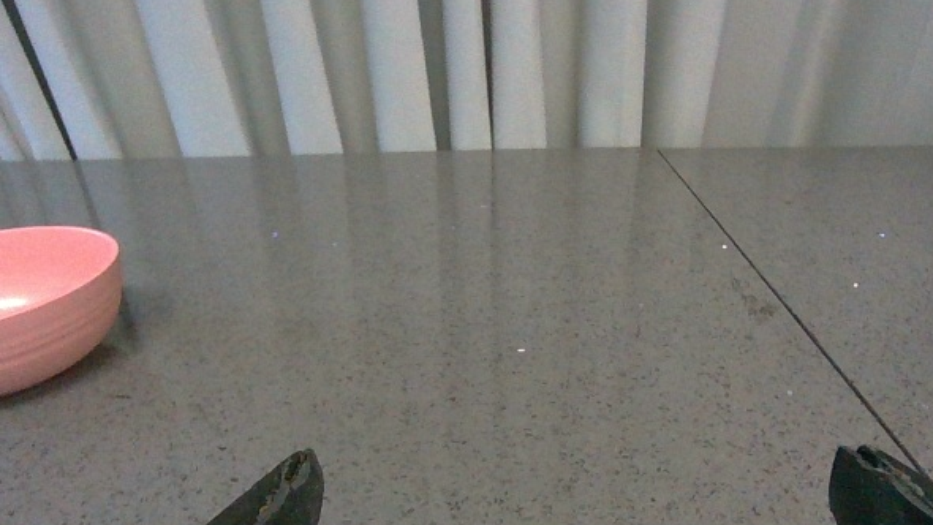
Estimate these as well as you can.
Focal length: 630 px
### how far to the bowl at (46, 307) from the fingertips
Approximately 293 millimetres

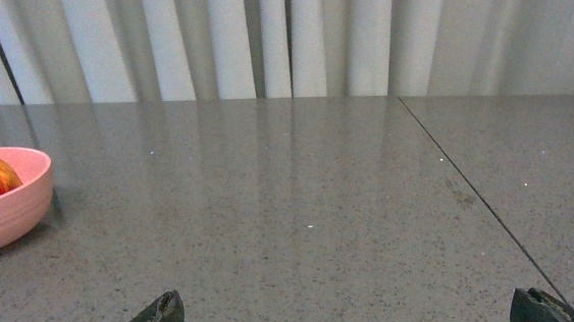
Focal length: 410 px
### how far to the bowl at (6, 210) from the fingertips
Approximately 299 millimetres

